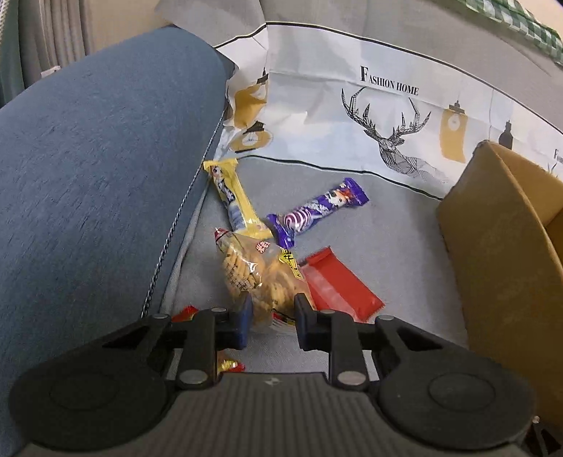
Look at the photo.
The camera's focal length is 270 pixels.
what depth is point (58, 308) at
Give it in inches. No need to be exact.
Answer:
Approximately 3 in
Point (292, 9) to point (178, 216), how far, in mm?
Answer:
Approximately 378 mm
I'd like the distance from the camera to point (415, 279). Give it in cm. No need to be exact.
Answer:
Approximately 26 cm
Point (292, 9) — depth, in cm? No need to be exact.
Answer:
Approximately 33 cm
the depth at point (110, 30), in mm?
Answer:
Approximately 479 mm
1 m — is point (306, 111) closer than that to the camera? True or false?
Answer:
True
